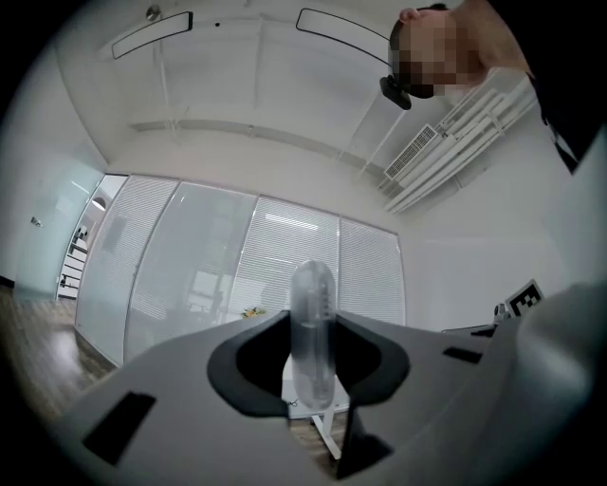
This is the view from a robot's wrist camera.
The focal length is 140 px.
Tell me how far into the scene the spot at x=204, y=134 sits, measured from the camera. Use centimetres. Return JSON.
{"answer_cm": 158}
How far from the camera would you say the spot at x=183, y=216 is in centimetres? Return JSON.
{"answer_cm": 118}
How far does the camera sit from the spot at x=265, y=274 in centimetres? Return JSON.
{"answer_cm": 125}
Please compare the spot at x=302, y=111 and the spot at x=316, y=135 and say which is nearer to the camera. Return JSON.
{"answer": "spot at x=302, y=111"}
